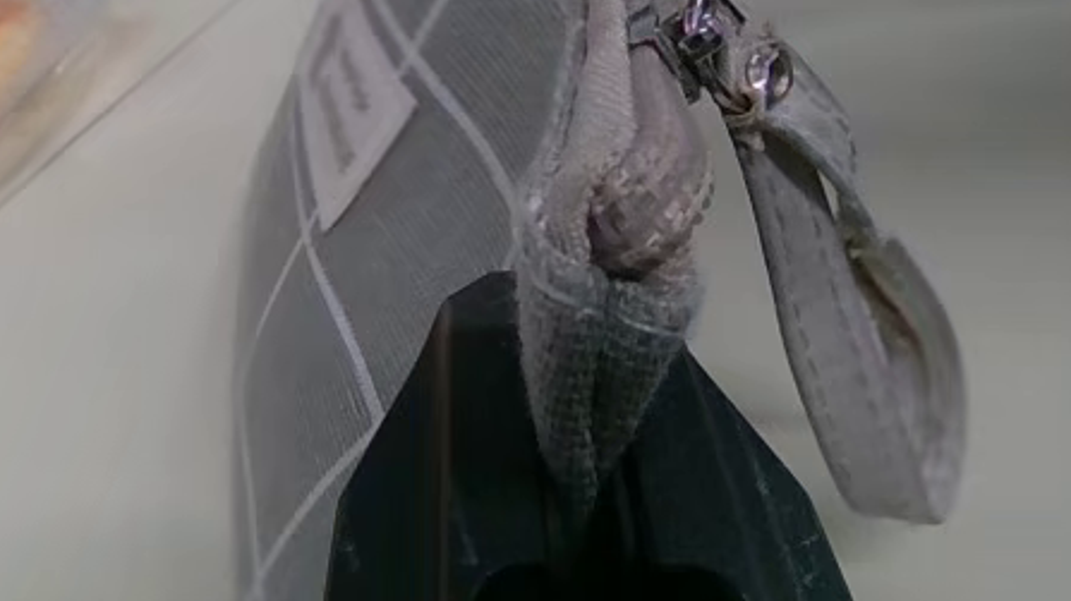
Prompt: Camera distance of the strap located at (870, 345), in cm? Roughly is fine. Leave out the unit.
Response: 11

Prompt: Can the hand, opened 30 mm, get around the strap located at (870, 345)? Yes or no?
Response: yes

